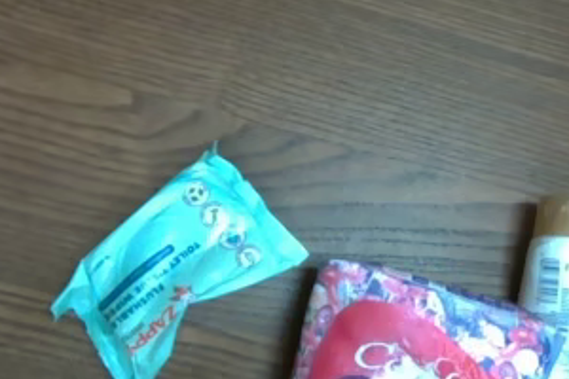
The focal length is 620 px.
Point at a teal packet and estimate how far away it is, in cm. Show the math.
Location: (201, 245)
Opposite edges: (93, 344), (261, 199)
Span in pixels = √((261 - 93)² + (344 - 199)²) = 222 px
Real span ≈ 12.2 cm
Distance = focal length · real span / span in pixels = 620 · 12.2 / 222 = 34.1 cm
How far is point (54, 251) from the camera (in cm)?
34.4
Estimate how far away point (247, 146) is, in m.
0.367
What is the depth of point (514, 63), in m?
0.399
